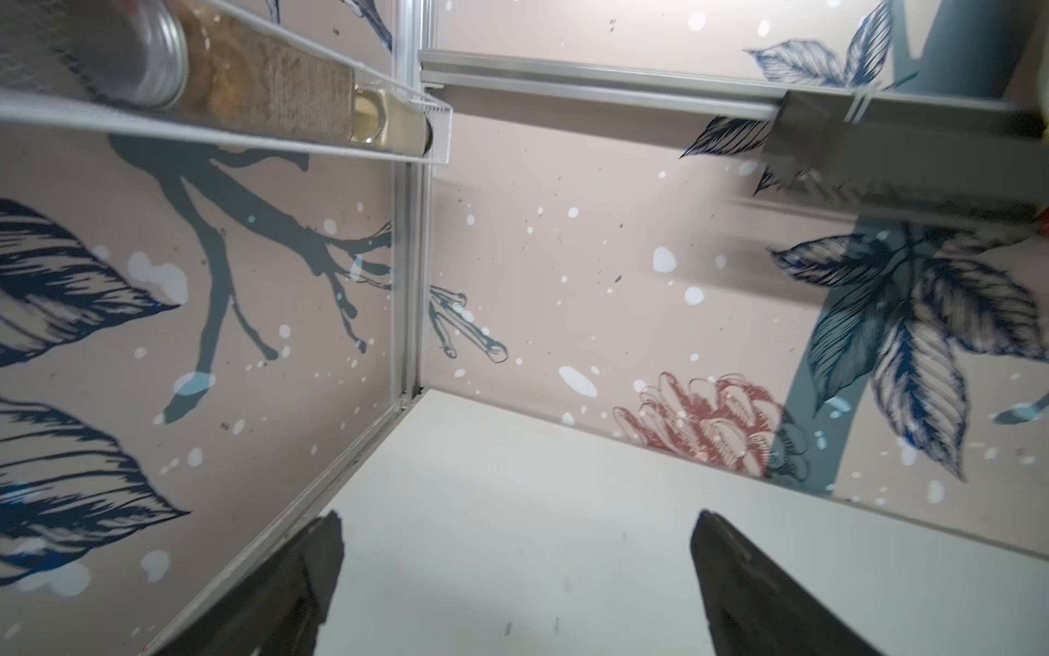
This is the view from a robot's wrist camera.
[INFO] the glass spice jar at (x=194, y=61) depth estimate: 6in.
